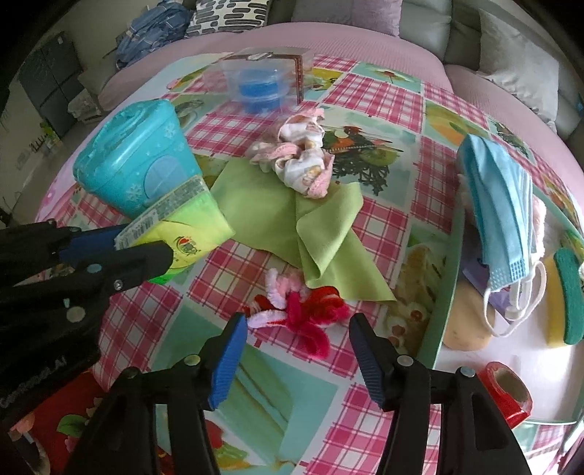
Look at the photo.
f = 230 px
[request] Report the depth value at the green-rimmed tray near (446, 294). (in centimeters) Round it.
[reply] about 11 centimetres
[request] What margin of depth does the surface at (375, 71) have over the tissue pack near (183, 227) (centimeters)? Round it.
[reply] about 15 centimetres
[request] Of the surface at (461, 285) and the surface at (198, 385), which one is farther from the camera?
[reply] the surface at (461, 285)
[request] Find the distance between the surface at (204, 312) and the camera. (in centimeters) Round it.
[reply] about 14 centimetres
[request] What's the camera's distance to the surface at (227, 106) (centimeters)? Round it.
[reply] about 23 centimetres
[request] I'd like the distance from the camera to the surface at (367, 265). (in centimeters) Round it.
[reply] about 13 centimetres
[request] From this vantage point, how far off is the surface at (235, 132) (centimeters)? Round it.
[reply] about 20 centimetres
